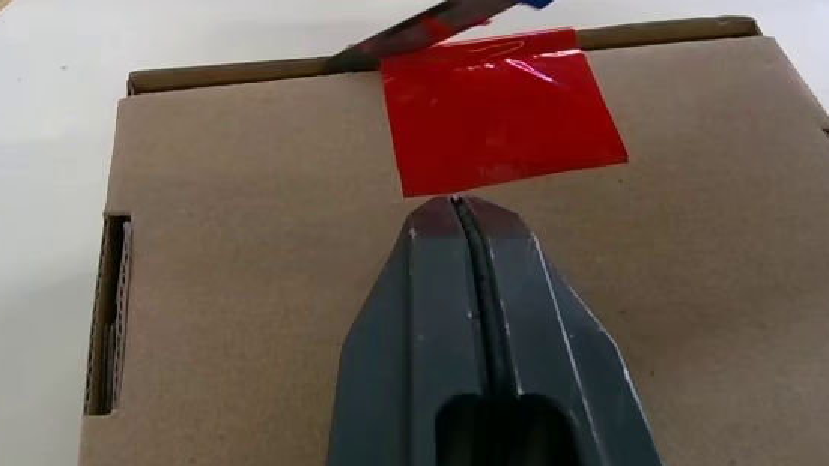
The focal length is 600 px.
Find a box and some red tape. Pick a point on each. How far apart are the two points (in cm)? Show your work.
Box: at (730, 253), depth ≈ 10.8 cm
Red tape: at (485, 111), depth ≈ 12.0 cm
Difference across the image ≈ 5.1 cm
Depth difference = 12.0 - 10.8 = 1.2 cm
Total distance = sqrt(difference across the image^2 + depth difference^2) = sqrt(5.1^2 + 1.2^2) = 5.2 cm
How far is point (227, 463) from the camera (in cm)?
8.3
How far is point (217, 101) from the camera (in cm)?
11.8
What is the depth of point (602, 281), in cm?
10.4
